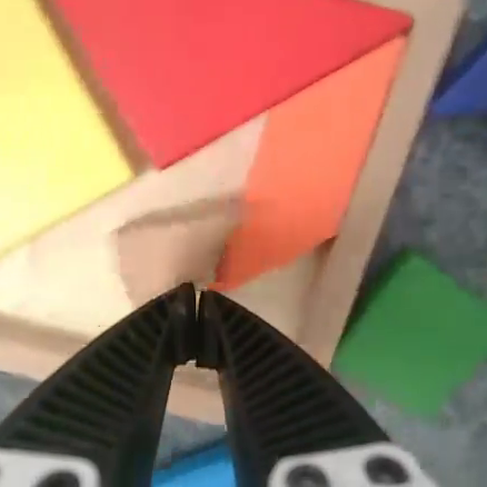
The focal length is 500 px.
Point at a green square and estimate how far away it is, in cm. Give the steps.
Location: (419, 330)
Endpoints: (357, 300), (471, 376)
Span in the image = √((471 − 357)² + (376 − 300)²) = 137 px
Actual span ≈ 3.8 cm
Distance from the camera = focal length × actual span / span in the image = 500 × 3.8 / 137 = 13.9 cm
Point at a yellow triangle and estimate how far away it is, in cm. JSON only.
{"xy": [2, 142], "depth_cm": 12.5}
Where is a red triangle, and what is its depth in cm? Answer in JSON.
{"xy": [202, 42], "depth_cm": 12.1}
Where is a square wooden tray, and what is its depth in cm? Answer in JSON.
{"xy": [58, 271], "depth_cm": 13.7}
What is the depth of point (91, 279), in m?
0.138
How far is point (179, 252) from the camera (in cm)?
13.4
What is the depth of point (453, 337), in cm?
13.7
